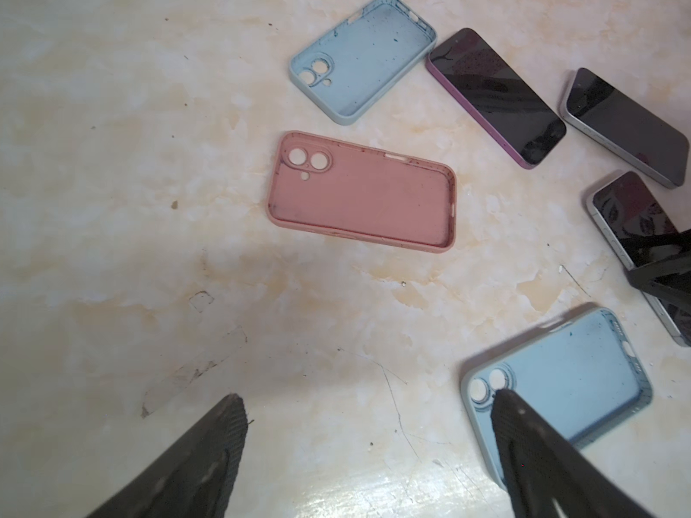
pixel x=42, y=418 distance to camera:
18 centimetres
pixel x=441, y=102 vs pixel x=202, y=358 depth delta:
7 centimetres
range to the blue case near x=566, y=381:
21 centimetres
the phone near x=635, y=215 depth value:
25 centimetres
measured depth of pixel x=633, y=221:
25 centimetres
pixel x=99, y=247 camera distance:
21 centimetres
